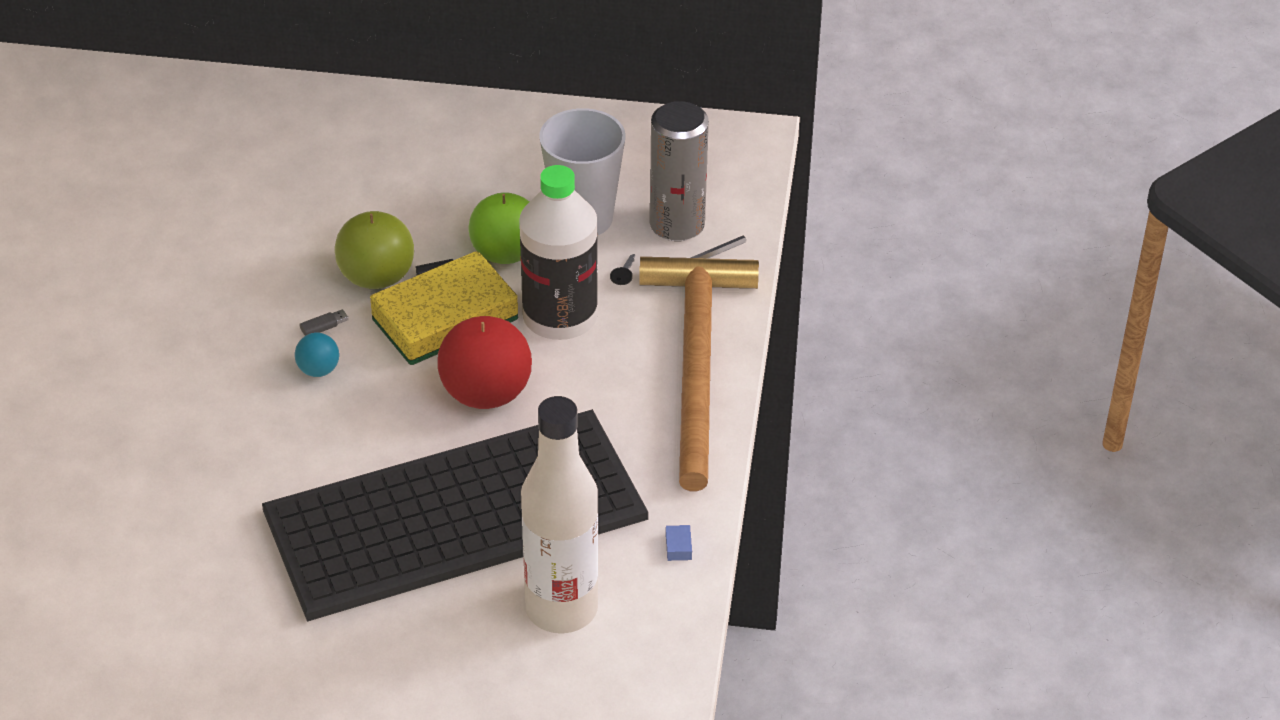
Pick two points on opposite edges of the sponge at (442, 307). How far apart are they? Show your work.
Actual size ≈ 12.0 cm
Edge pixels: (384, 333), (504, 281)
Size in the image = √((504 - 384)² + (333 - 281)²) = 131 px
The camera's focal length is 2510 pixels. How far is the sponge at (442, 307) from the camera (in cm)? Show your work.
Distance from the camera = focal length × actual size / size in the image = 2510 × 12.0 / 131 = 229.9 cm
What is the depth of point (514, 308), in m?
2.290
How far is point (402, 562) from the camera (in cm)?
207.4
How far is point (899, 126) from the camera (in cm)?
395.5
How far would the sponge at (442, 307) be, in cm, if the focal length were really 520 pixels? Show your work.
Distance from the camera = focal length × actual size / size in the image = 520 × 12.0 / 131 = 47.6 cm
